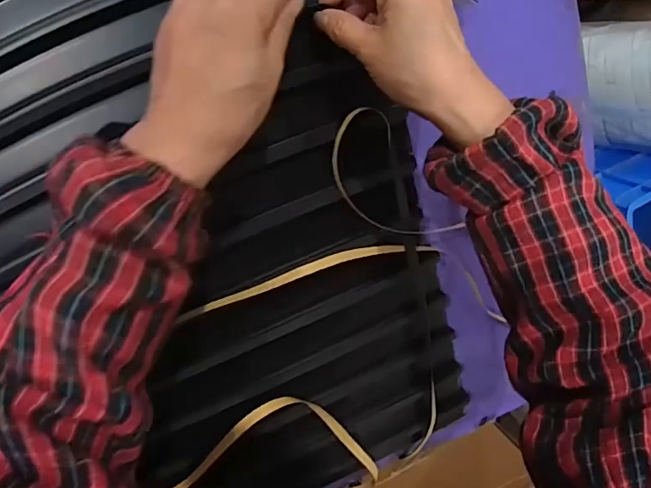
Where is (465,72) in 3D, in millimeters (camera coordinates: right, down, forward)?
(72, -89, 251)

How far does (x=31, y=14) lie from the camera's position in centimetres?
23.6

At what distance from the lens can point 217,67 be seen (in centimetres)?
21.2

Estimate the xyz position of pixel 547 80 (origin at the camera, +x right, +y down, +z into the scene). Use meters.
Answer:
(0.183, -0.139, 0.390)

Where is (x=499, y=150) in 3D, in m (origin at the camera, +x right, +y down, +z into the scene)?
(0.082, -0.046, 0.235)

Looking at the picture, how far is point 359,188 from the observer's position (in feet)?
1.10

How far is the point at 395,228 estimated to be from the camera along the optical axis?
35.5 centimetres

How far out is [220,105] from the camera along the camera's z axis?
21.5cm

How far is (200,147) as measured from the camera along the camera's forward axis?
218 millimetres

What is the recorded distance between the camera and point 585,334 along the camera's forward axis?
245 millimetres

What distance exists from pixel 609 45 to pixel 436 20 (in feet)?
2.95

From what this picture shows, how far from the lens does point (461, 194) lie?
260 mm

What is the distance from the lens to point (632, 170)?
107.7cm
